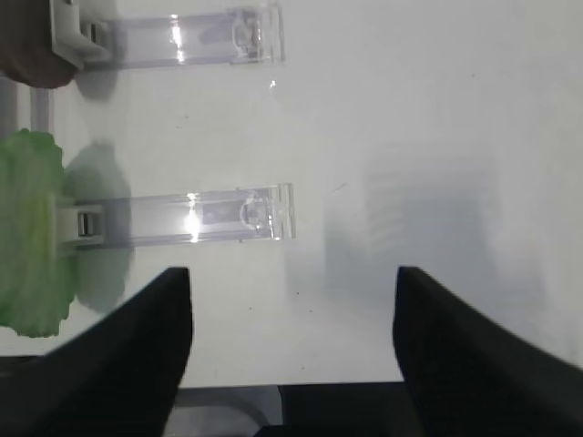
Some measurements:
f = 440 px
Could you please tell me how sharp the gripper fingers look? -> Blurry and out of focus
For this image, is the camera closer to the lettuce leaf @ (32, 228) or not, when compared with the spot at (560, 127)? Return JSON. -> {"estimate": true}
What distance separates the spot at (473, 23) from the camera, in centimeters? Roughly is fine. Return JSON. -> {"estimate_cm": 31}
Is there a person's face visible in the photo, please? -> No, there is no face visible in the photo.
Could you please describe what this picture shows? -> A white surface seen from above holds two clear plastic strips, with a green leaf-like item and part of a brown object at the left, and dark, blurry gripper fingers near the bottom.
